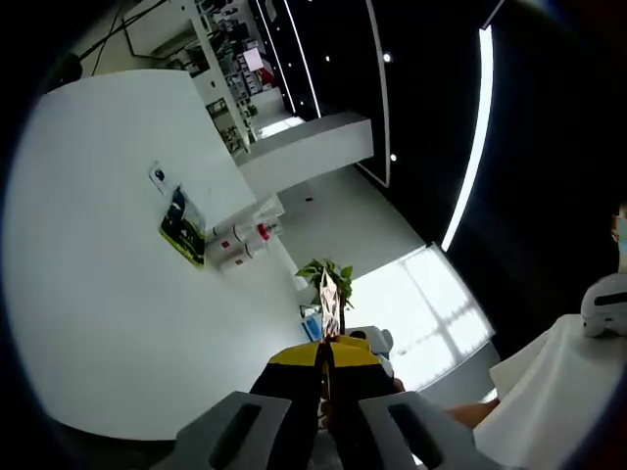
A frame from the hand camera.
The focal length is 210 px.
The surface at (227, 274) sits 43.8 centimetres from the camera.
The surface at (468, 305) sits 221.5 centimetres from the camera.
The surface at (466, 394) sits 157.1 centimetres from the camera.
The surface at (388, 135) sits 260.6 centimetres from the camera.
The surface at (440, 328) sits 216.6 centimetres from the camera.
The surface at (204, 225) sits 40.4 centimetres from the camera.
